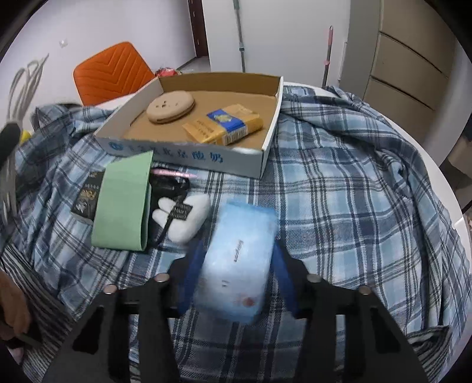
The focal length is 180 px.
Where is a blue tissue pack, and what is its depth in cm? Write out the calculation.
Pixel: (239, 259)
Opposite edges: (206, 251), (269, 270)
Apparent span = √((269 - 206)² + (270 - 251)²) = 66 px
Physical span ≈ 4.2 cm
Distance = focal length · physical span / apparent span = 180 · 4.2 / 66 = 11.5 cm
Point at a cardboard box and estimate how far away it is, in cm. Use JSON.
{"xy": [189, 150], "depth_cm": 16.7}
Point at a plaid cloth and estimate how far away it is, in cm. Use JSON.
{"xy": [339, 183], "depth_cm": 16.7}
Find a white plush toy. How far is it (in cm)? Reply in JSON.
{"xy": [186, 218], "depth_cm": 12.5}
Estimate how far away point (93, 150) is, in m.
0.24
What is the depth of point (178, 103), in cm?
24.7
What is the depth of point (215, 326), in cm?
10.8
